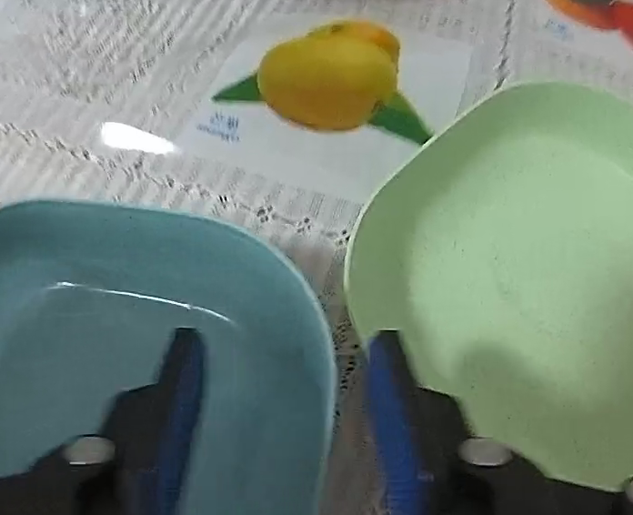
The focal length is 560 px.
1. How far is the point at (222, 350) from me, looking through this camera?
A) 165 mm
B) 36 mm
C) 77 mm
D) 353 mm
A
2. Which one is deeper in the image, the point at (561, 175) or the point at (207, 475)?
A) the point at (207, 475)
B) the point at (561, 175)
B
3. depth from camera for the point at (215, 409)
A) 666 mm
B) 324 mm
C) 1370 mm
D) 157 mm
D
